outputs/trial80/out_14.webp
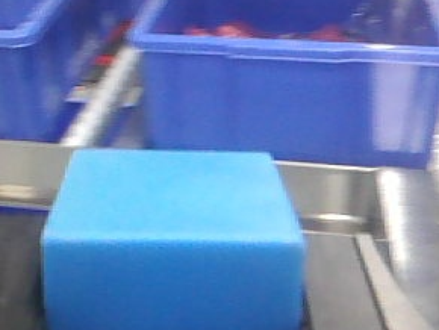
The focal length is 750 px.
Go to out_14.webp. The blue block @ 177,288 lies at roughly 97 millimeters from the camera.
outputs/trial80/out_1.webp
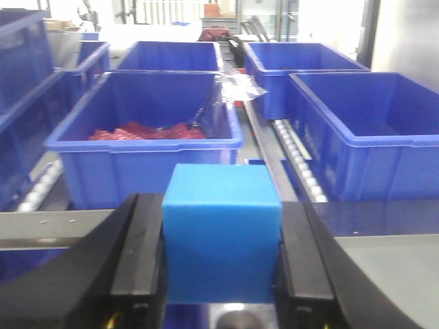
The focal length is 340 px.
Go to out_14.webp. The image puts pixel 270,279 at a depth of 96 millimeters.
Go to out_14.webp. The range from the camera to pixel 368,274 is 108 millimeters.
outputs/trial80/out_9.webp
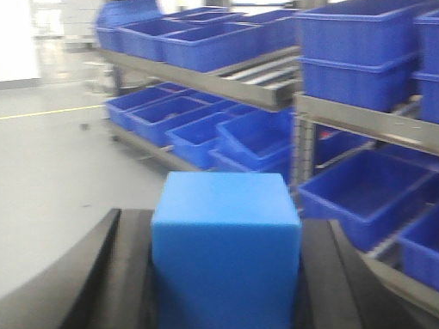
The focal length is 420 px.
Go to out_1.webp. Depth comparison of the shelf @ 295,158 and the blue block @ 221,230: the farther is the shelf.
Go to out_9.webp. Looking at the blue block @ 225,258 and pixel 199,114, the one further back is pixel 199,114.
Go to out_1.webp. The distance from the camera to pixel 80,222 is 660 millimeters.
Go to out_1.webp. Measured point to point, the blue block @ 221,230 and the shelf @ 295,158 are 839 millimeters apart.
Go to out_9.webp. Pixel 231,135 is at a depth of 2139 millimeters.
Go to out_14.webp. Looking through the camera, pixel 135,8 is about 1265 millimeters away.
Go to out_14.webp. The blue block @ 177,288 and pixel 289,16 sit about 1166 millimeters from each other.
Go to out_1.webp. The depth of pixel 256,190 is 101 millimeters.
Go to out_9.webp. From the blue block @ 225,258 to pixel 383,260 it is 1744 millimeters.
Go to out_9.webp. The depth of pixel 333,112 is 1260 millimeters.
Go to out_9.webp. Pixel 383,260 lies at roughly 1681 millimeters from the camera.
